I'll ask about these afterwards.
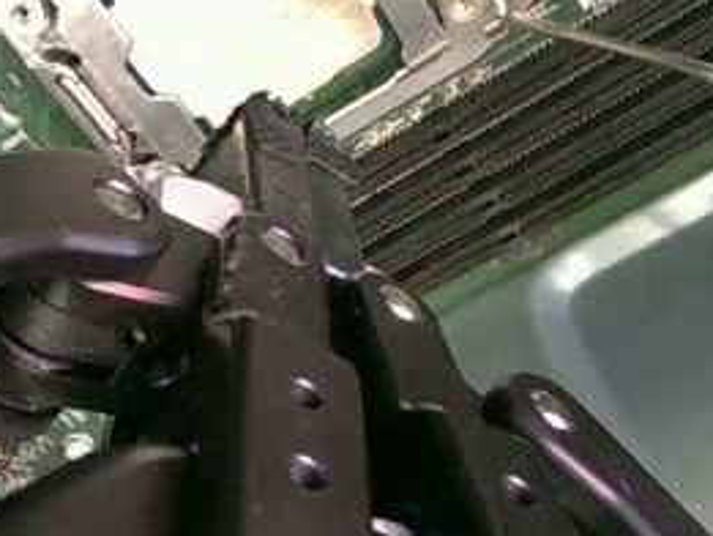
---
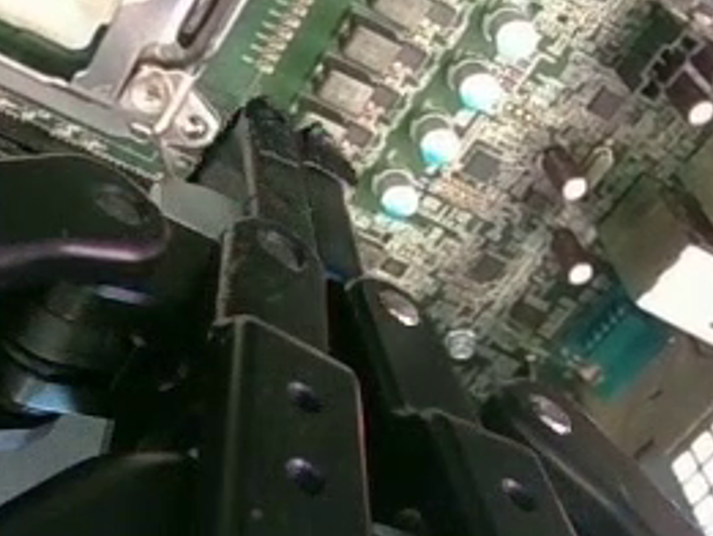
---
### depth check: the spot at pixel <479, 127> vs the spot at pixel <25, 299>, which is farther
the spot at pixel <479, 127>

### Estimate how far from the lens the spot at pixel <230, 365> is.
0.092 m

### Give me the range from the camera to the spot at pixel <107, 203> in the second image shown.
0.106 m

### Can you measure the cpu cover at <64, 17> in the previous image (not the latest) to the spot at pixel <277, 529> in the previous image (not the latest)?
0.147 m

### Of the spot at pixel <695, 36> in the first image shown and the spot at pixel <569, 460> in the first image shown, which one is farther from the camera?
the spot at pixel <695, 36> in the first image shown

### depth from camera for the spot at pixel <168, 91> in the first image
0.209 m

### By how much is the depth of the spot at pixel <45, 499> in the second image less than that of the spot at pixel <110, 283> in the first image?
0.032 m

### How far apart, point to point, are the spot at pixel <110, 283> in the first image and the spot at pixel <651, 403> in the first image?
0.136 m

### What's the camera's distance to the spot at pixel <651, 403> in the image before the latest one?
0.216 m

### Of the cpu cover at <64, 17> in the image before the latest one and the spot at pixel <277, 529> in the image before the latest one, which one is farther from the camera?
the cpu cover at <64, 17> in the image before the latest one

